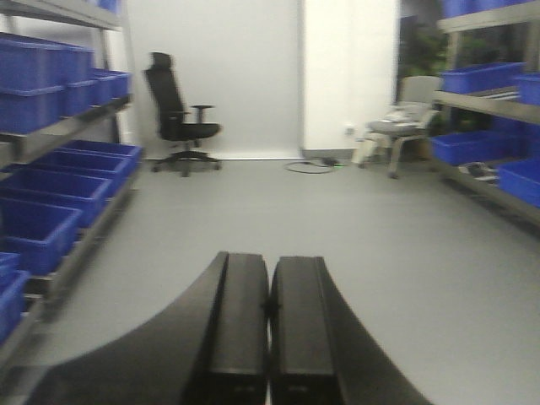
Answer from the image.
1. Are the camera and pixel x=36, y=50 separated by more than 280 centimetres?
Nope.
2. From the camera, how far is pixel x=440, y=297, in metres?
The camera is 1.778 metres from pixel x=440, y=297.
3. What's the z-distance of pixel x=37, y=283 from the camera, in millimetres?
About 1536 millimetres.
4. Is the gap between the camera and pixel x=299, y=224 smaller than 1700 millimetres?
Nope.
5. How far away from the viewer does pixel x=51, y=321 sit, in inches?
67.5 inches or so.
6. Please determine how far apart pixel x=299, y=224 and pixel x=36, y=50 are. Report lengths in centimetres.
Around 171.8 centimetres.
